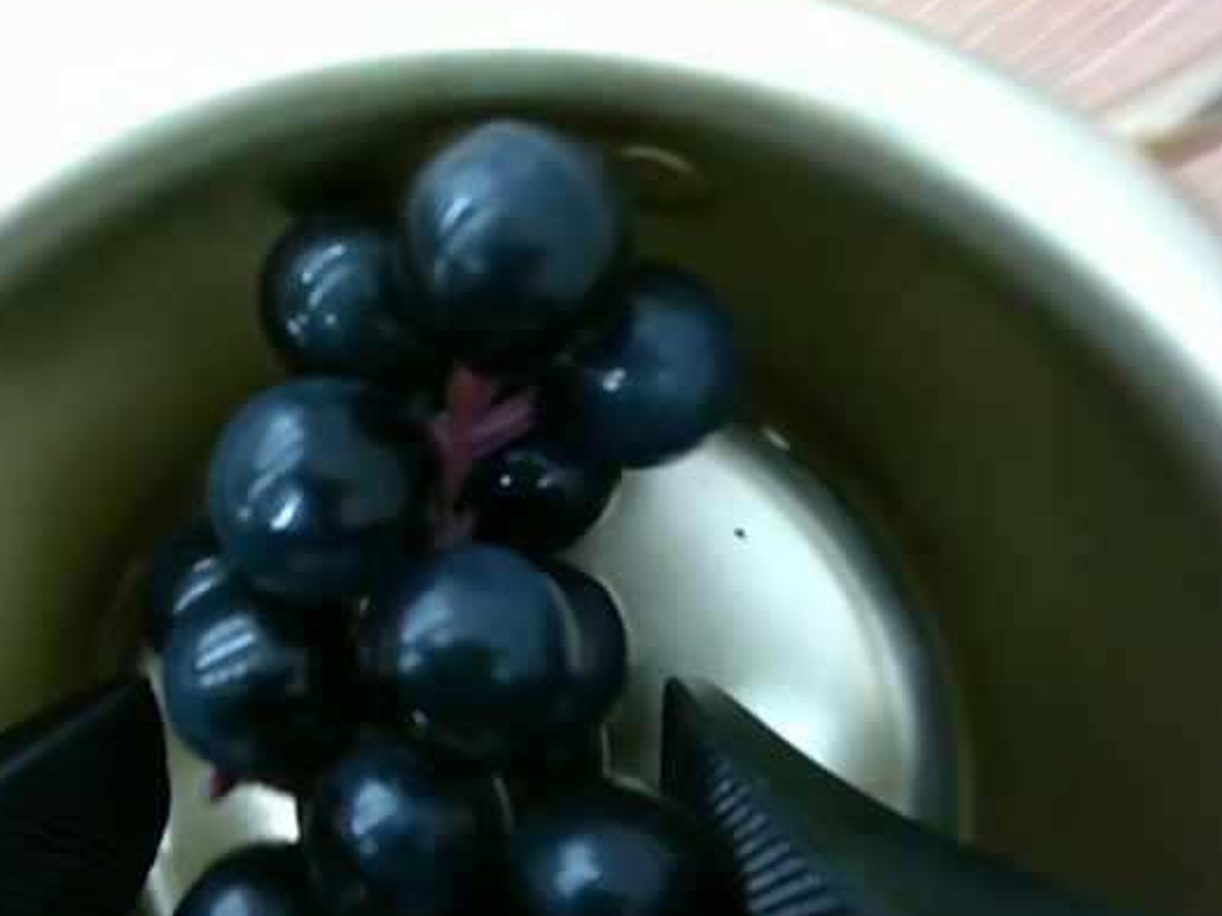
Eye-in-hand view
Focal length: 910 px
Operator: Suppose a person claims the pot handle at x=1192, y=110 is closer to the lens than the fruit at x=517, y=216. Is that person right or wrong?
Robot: Wrong.
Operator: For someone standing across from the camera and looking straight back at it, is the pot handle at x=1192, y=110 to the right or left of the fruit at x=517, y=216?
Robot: Left.
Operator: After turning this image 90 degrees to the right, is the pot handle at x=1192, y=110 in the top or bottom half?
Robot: Bottom.
